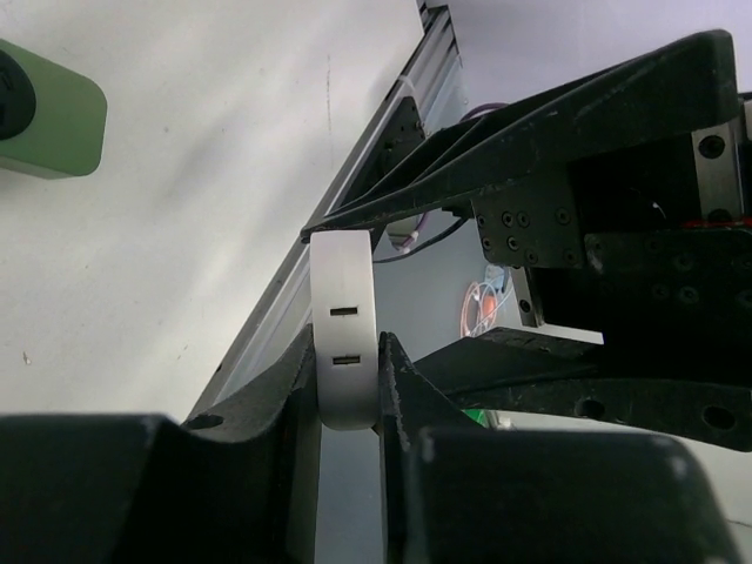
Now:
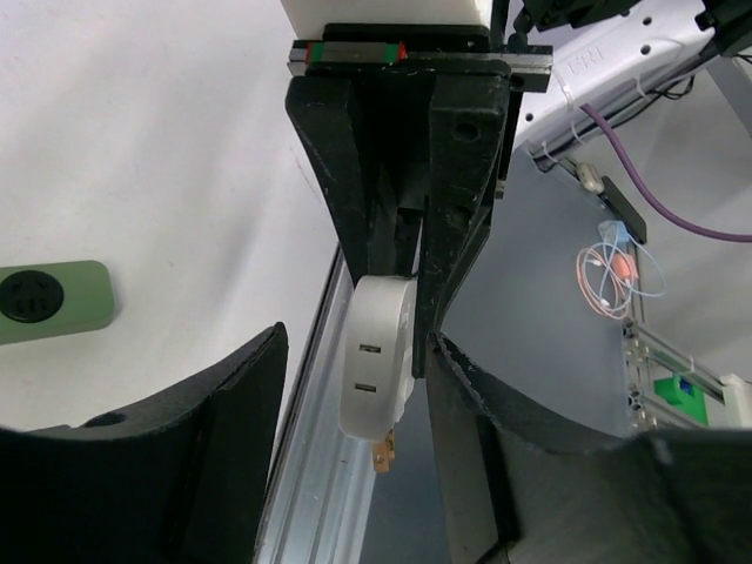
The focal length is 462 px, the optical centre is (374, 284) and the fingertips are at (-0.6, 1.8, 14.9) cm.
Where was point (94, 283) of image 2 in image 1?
[84, 118]
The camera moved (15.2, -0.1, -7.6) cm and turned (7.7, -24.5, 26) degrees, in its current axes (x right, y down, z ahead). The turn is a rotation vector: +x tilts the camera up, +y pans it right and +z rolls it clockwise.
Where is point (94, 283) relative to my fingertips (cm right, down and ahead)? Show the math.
Same point in image 1: (84, 118)
Lens distortion: small
Corrected for the turn = (84, 118) rotated by (-7.7, 24.5, -26) degrees = (289, 282)
Shift in x = 289 - 94 = 195 px
Pixels from centre = 289 - 374 = -85 px
Depth = (focal length * move right - pixels from centre * move ahead) / shift = (462 * 15.2 - (-85) * (-7.6)) / 195 = (7022.4 - 646) / 195 = 6376.4 / 195 = 32.7 cm
Right of the camera ≈ -20.1 cm
Down from the camera ≈ -0.1 cm
Offset = (right, down, depth) - fingertips = (-20.1, -0.1, 32.7) - (-0.6, 1.8, 14.9) = (-19.5, -1.9, 17.8) cm
Would closing now pinch that exact spot? no
